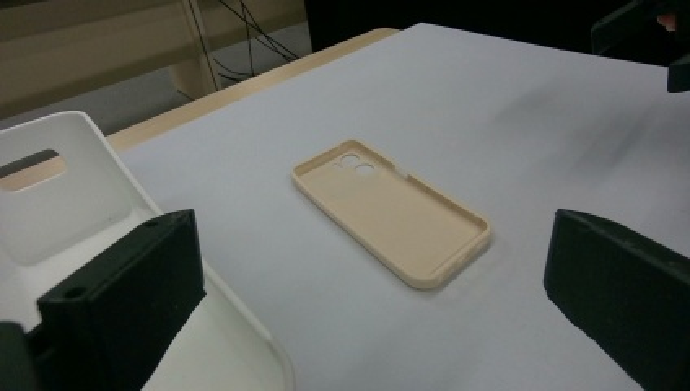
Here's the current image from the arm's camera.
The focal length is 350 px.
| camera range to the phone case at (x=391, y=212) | 28.9 cm |
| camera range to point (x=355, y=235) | 26.7 cm |
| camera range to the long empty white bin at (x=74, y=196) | 27.6 cm |
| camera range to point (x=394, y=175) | 32.7 cm |
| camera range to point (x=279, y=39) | 217.8 cm |
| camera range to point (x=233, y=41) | 170.8 cm |
